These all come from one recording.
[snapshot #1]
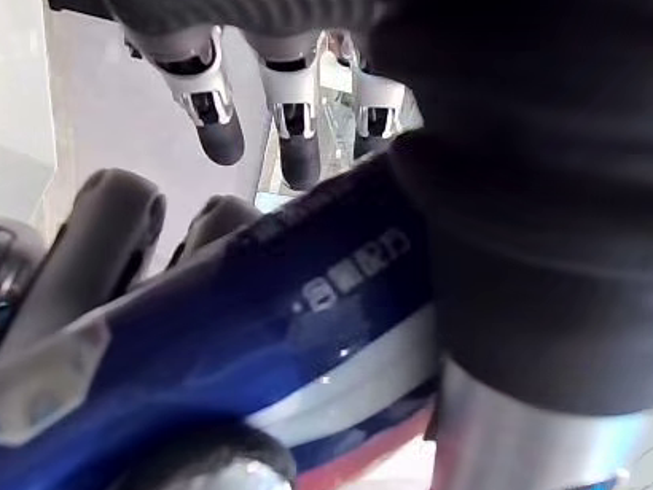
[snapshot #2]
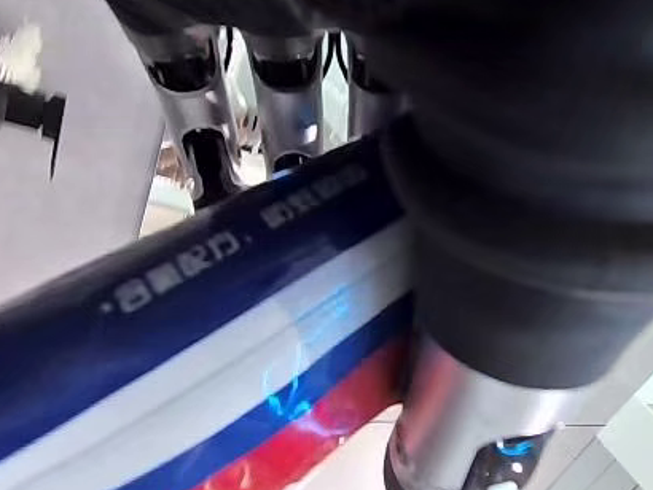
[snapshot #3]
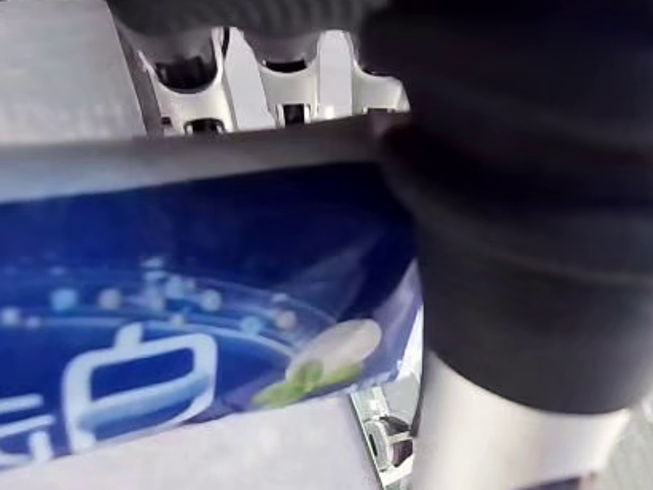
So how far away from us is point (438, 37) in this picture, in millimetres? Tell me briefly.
The depth of point (438, 37) is 52 mm.
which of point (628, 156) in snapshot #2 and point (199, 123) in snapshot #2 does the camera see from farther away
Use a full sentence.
Of point (628, 156) in snapshot #2 and point (199, 123) in snapshot #2, the camera is farther from point (199, 123) in snapshot #2.
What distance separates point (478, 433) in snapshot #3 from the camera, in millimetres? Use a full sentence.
Looking through the camera, point (478, 433) in snapshot #3 is about 73 mm away.
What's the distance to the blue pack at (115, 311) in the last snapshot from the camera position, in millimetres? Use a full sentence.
The picture puts the blue pack at (115, 311) in the last snapshot at a depth of 75 mm.
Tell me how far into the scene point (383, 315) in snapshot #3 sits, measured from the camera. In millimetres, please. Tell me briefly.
The depth at point (383, 315) in snapshot #3 is 92 mm.
